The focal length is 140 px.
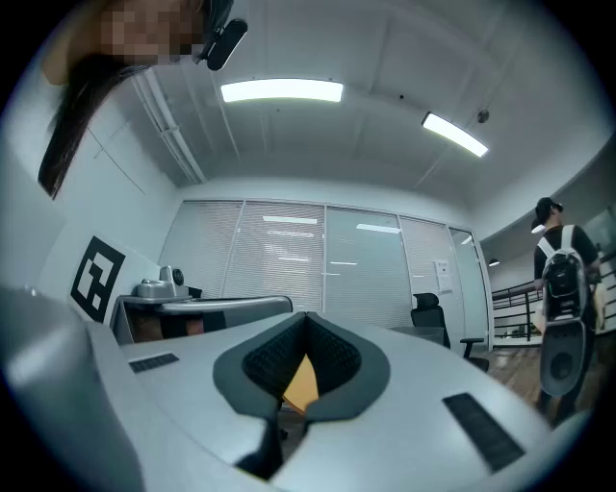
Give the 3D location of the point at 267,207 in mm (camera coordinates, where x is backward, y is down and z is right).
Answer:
(-1802, -457, -552)

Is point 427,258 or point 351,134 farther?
point 351,134

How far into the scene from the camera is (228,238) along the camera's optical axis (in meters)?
1.580

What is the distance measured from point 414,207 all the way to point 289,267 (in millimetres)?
2146

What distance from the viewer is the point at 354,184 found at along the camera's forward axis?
2084 mm

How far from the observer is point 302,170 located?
6.911 feet

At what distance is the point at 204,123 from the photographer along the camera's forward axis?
4.728 feet

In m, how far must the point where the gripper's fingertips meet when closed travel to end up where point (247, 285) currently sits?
1.490

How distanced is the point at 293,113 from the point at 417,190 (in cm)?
245.1

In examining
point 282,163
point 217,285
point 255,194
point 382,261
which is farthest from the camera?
point 282,163

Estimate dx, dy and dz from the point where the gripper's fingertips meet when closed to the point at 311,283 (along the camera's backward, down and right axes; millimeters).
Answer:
(-1360, 376, 21)

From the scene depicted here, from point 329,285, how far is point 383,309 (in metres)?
0.659

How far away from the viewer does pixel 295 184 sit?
6.496 feet

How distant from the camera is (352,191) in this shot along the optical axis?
79.34 inches

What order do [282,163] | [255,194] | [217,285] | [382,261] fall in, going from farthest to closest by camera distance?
1. [282,163]
2. [255,194]
3. [382,261]
4. [217,285]

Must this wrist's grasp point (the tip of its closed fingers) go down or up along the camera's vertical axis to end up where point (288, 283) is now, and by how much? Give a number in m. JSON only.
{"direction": "down", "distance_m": 0.372}

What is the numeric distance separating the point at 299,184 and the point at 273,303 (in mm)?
2068

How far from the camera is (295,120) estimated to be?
186.1cm

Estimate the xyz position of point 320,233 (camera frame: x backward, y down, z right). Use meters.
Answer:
(-1.706, -0.101, 0.130)

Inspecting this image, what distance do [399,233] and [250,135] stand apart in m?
2.820

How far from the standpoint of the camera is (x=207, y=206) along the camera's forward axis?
1.744 metres

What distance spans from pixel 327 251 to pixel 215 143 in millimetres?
2442

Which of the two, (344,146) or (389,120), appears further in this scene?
(344,146)

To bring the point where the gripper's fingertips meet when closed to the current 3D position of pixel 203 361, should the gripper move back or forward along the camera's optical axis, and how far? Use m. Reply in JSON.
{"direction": "back", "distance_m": 0.062}

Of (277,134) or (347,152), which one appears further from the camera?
(347,152)

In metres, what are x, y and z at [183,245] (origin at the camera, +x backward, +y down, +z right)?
(-1.489, 0.038, -1.590)

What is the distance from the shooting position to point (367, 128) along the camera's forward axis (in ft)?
6.132
